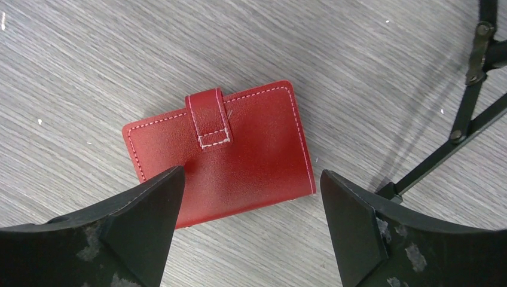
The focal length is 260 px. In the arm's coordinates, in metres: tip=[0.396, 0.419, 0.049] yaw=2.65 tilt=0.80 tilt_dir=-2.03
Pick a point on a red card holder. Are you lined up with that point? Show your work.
Red card holder: at (238, 149)
Going straight down, the gripper lands at: (250, 170)
Error right in the picture ≈ -0.007 m
Error up in the picture ≈ 0.013 m
Picture right, in the arm's axes = (cos(yaw), sin(yaw)) = (cos(2.65), sin(2.65)) = (-0.882, 0.472)
Picture up, in the arm's axes = (-sin(yaw), cos(yaw)) = (-0.472, -0.882)
Move = error right · picture right + error up · picture up = -0.007 · (-0.882, 0.472) + 0.013 · (-0.472, -0.882) = (0.000, -0.015) m
Target = tip + move = (0.396, 0.419) + (0.000, -0.015) = (0.396, 0.404) m
Distance to move = √(0.000² + (-0.015)²) = 0.015 m
Lined up (within 0.02 m)? 0.015 < 0.02, so yes
